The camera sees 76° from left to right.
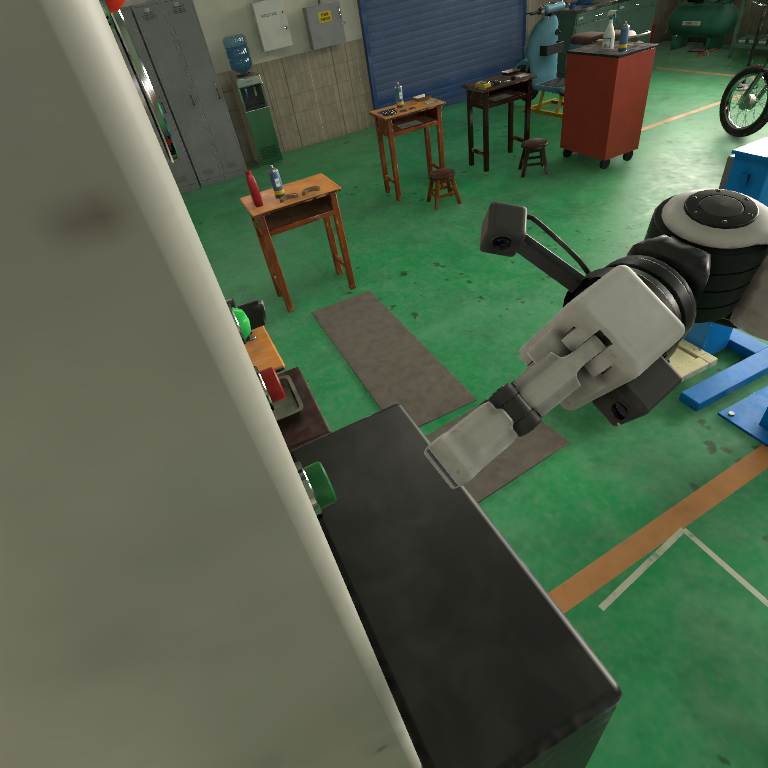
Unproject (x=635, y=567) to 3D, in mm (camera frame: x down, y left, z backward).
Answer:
(679, -930, -1819)

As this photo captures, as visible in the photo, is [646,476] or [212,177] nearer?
[646,476]

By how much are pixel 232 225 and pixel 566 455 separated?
4.09m

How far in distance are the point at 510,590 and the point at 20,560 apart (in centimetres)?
38.9

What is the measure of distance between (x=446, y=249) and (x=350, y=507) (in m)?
3.64

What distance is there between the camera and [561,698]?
1.142 feet

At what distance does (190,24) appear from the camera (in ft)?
16.90

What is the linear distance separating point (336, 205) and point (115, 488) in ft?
11.08

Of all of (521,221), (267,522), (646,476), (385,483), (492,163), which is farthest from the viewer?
(492,163)

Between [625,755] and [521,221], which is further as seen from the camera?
[625,755]

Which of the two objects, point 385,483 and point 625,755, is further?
point 625,755

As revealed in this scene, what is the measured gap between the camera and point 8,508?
3.32 inches

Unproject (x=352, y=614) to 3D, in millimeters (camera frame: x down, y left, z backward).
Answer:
(75, 10, -160)

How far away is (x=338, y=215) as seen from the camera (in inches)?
129.25

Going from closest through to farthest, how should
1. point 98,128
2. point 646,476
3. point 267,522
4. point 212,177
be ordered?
point 98,128 < point 267,522 < point 646,476 < point 212,177

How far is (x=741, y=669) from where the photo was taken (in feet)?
5.04

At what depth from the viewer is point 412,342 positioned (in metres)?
3.04

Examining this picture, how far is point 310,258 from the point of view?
4143mm

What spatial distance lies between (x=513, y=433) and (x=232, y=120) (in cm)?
710.7

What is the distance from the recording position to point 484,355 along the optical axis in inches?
112.44

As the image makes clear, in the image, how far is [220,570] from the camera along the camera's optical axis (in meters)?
0.12

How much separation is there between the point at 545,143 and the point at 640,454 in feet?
11.61

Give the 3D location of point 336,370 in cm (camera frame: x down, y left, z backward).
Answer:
(-8.1, 28.6, -295.9)
